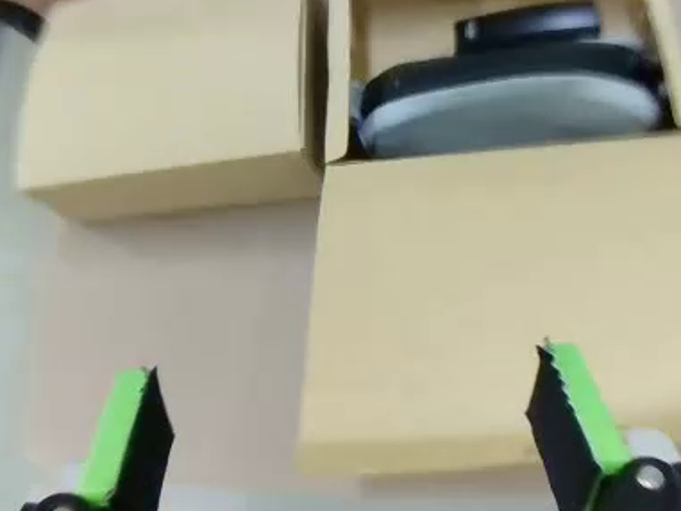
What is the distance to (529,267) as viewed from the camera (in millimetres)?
327

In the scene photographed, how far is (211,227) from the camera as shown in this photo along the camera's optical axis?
516mm

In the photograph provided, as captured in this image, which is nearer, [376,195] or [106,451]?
[106,451]

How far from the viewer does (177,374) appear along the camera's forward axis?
490mm

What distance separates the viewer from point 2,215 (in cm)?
162.2

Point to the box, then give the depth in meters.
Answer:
(336,41), 0.434 meters

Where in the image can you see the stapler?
(529, 29)

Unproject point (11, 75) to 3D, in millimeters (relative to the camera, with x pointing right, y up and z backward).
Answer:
(-1012, 542, -1764)

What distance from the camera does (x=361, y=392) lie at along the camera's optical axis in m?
0.313

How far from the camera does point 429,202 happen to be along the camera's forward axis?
371 millimetres

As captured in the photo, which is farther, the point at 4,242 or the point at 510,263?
the point at 4,242

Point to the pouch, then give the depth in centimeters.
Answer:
[512,111], 39.6 centimeters

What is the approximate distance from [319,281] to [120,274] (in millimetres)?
240

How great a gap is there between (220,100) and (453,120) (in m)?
0.161

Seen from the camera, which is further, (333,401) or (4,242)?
(4,242)

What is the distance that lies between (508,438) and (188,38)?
1.189 feet

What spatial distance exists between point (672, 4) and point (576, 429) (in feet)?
1.603

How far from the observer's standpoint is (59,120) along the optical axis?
471mm

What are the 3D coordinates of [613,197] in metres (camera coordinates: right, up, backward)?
(0.151, 0.030, -0.335)

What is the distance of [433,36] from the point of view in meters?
0.515
